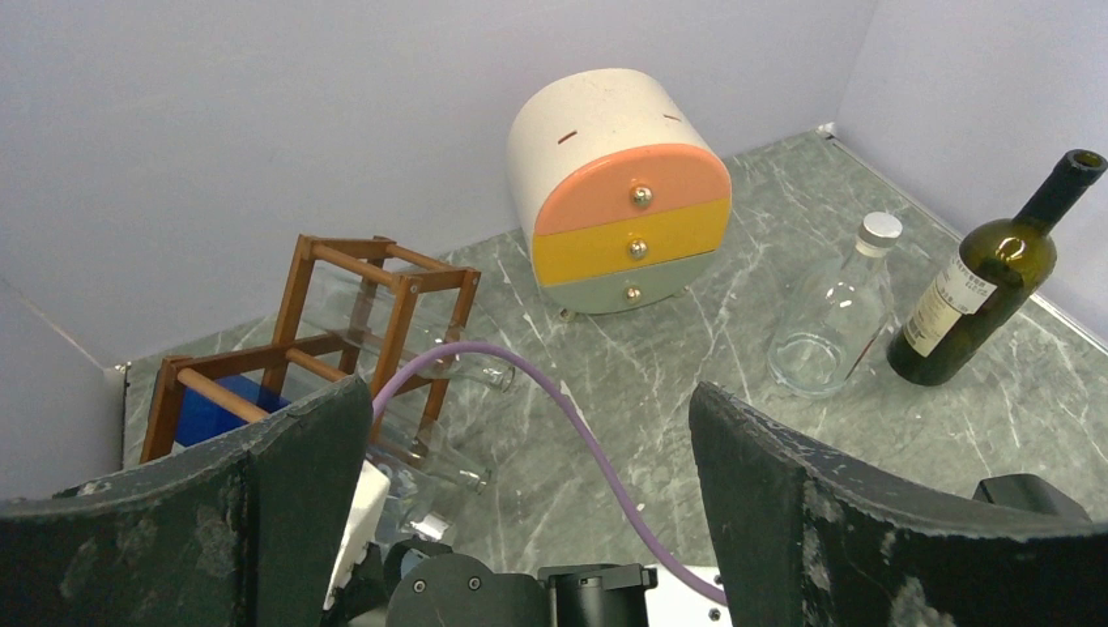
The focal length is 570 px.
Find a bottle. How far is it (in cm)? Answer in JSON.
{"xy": [1002, 264], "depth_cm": 50.7}
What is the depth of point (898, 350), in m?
0.66
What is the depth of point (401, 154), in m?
0.70
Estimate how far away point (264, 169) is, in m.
0.65
